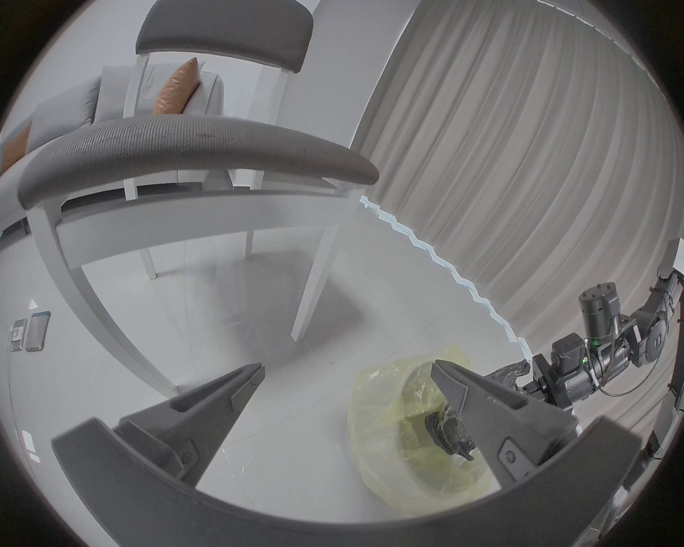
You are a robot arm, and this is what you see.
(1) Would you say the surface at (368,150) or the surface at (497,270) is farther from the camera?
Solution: It would be the surface at (368,150).
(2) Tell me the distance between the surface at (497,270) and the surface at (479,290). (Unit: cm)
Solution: Looks like 18.1 centimeters.
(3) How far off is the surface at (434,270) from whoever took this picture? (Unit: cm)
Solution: 115.6 centimeters, roughly.
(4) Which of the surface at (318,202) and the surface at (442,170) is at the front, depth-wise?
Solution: The surface at (318,202) is nearer the lens.
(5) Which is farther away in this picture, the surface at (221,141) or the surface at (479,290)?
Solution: The surface at (479,290), it's more distant.
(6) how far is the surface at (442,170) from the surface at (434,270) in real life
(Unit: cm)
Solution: It's about 79.3 centimeters.
